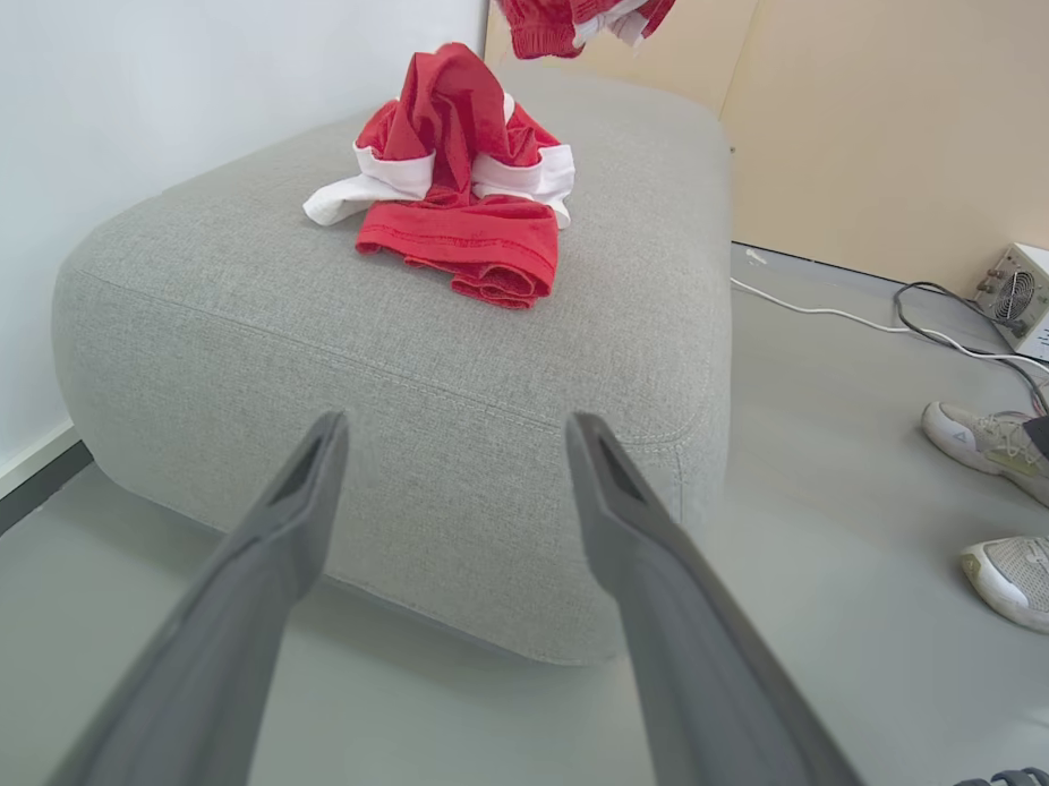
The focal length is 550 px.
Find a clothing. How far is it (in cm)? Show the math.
Location: (465, 181)
Edge pixels: (414, 266), (526, 114)
Size in the image = √((526 - 414)² + (266 - 114)²) = 189 px
Actual size ≈ 14.8 cm
Depth = focal length × actual size / size in the image = 550 × 14.8 / 189 = 43.1 cm
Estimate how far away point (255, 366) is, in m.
0.39
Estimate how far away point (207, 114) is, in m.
0.68
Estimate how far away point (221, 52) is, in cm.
65.8
